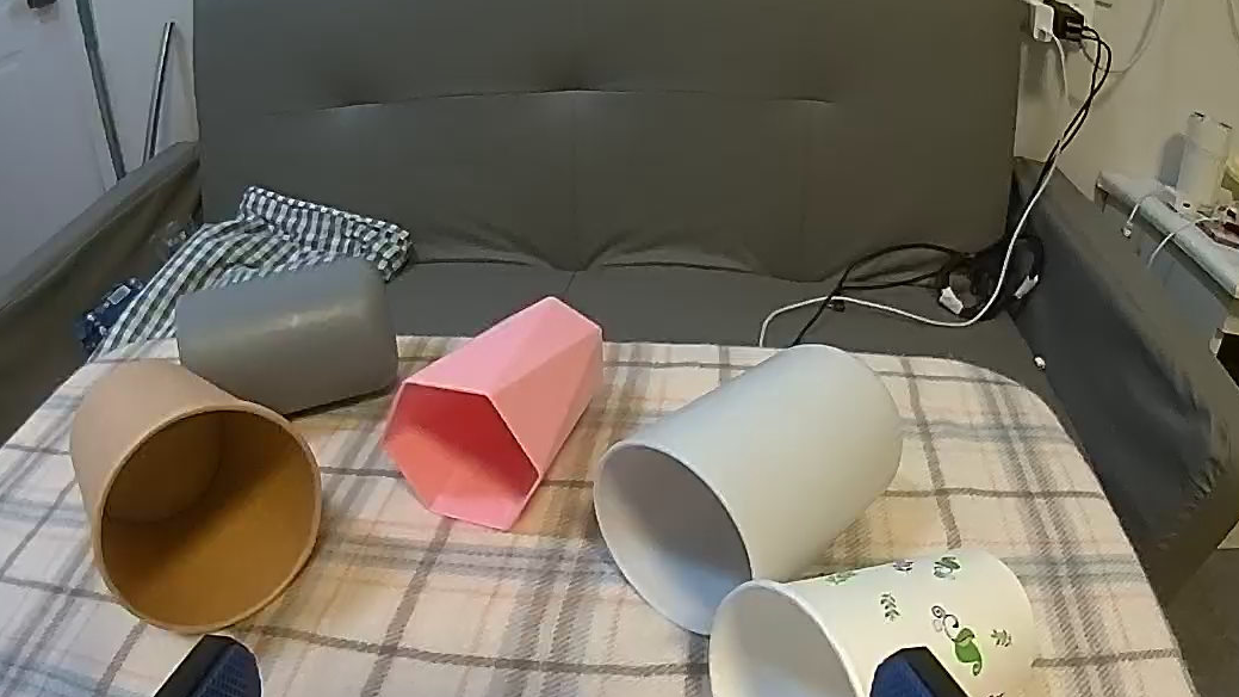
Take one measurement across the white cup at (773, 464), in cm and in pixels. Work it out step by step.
Actual span ~ 11.6 cm
Edges: (618, 566), (887, 391)
Apparent span = sqrt((887 - 618)**2 + (566 - 391)**2) = 321 px
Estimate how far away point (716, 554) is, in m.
0.26
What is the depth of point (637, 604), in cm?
25.4
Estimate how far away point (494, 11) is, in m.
0.81
